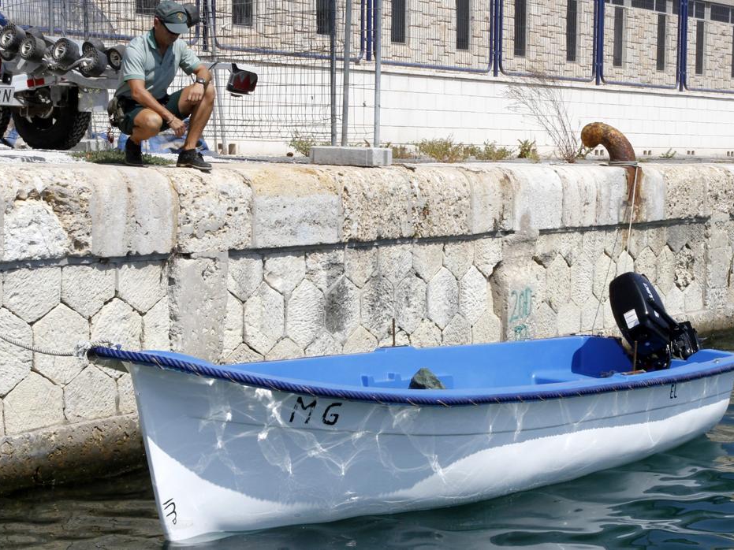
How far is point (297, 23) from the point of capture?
20.4m

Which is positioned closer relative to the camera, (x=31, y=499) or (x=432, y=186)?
(x=31, y=499)

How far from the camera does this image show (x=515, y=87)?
32529 mm

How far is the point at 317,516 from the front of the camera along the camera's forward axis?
1095cm

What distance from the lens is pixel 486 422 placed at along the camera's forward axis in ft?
37.4

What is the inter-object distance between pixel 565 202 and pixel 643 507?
204 inches

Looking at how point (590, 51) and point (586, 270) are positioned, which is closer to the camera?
point (586, 270)

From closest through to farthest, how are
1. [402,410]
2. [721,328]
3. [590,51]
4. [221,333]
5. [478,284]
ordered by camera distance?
[402,410] → [221,333] → [478,284] → [721,328] → [590,51]

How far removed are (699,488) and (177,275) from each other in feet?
10.6

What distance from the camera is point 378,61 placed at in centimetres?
1750

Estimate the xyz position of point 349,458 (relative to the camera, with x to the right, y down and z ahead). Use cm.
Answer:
(-8, 89, 1080)

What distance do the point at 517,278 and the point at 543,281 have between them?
655 mm

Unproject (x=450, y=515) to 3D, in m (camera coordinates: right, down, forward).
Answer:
(0.44, 1.26, 11.66)

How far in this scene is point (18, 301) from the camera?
11.1 m

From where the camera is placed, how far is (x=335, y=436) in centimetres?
1065

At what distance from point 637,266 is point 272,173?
6482 mm

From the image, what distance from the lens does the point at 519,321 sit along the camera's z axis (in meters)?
16.5

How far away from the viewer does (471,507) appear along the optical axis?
11.9 meters

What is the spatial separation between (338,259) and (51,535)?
12.9ft

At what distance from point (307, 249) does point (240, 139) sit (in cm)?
790

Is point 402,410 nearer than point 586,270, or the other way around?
point 402,410

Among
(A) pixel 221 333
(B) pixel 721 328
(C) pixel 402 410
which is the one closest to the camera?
(C) pixel 402 410

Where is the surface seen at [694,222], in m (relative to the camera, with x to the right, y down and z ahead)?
(2.98, -0.48, 20.25)
